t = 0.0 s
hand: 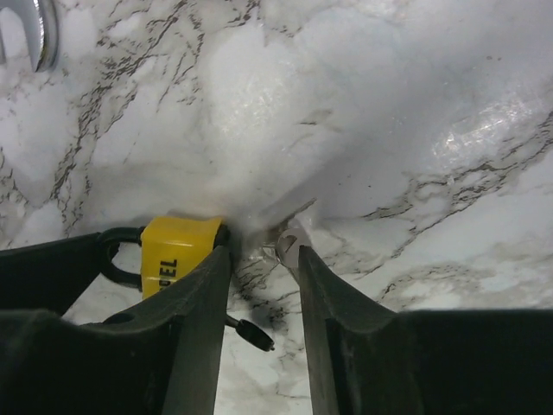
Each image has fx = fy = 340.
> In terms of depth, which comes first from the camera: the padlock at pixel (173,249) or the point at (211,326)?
The point at (211,326) sits closer.
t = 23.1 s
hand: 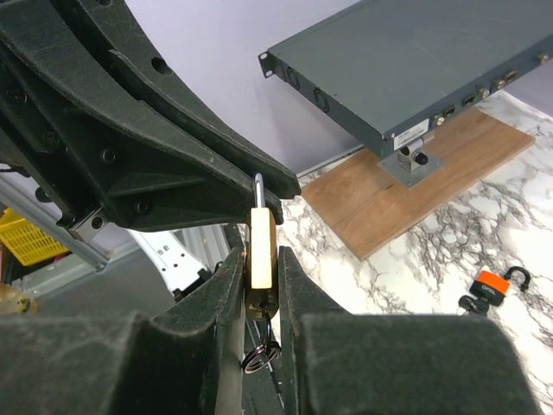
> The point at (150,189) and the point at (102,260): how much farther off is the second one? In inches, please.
Roughly 25.1 in farther from the camera.
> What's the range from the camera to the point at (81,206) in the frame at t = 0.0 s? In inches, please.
Its depth is about 7.8 in.
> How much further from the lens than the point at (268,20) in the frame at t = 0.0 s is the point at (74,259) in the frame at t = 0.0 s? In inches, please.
My estimate is 1.5 in.
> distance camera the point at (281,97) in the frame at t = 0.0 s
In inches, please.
That's 5.6 in.
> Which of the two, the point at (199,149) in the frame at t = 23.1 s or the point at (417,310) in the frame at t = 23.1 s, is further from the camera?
The point at (417,310) in the frame at t = 23.1 s is more distant.
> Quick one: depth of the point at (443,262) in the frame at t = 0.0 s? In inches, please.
I'd say 6.0 in.
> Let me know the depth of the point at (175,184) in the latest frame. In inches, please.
Roughly 5.7 in from the viewpoint.
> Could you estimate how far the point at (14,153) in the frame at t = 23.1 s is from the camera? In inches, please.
I'd say 5.3 in.
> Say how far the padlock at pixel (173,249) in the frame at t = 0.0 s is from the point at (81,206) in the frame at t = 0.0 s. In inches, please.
3.3 in or so.
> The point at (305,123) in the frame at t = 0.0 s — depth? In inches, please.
It's roughly 5.7 in from the lens.
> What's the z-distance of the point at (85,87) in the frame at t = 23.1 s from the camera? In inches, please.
Close to 4.7 in.
